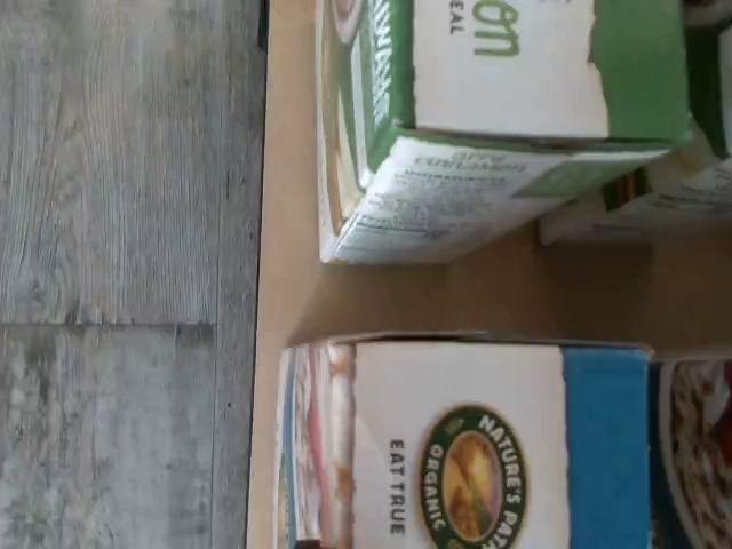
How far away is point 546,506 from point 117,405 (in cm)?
31.7

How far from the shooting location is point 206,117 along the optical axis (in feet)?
1.376

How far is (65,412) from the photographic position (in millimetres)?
389

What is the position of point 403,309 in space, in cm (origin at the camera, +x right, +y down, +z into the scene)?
(1.4, 1.1, 33.9)

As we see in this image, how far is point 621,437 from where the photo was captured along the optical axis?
5.39 inches

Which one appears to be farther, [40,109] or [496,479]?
[40,109]

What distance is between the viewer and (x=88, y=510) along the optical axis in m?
0.385

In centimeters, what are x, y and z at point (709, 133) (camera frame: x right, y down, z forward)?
(10.1, -4.7, 21.1)

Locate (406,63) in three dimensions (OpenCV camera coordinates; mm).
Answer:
(6, -45, 139)

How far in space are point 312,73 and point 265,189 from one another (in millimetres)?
62

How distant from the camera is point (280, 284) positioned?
1.094 ft

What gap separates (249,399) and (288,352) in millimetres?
147

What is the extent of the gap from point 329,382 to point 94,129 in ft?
1.104

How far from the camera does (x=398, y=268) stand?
341 mm

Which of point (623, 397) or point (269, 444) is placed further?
point (269, 444)

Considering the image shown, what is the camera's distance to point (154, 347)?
1.309 feet

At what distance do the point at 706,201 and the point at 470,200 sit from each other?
0.371 feet

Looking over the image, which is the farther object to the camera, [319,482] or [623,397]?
[319,482]

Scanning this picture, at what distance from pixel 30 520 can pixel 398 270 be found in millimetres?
246

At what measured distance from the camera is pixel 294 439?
21.6cm

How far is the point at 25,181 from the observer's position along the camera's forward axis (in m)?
0.402

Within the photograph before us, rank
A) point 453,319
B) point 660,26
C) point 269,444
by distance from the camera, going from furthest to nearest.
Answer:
point 453,319, point 269,444, point 660,26

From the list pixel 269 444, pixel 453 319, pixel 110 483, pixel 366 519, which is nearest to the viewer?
pixel 366 519
